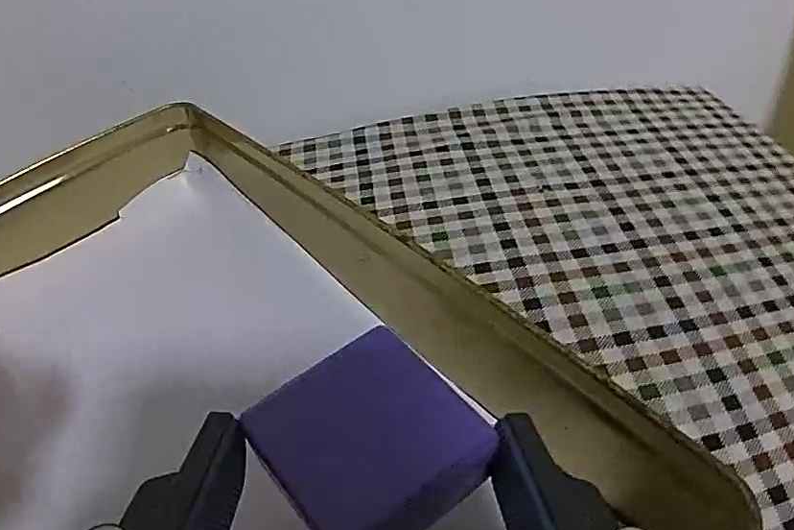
How broad is the purple block (mm)?
=> 38 millimeters
Now find how far the gold tin tray @ (664, 485) is from the purple block @ (370, 445). Report lengths in mm.
=> 65 millimeters
What depth does the camera see the gold tin tray at (mm)?
=> 109 millimeters
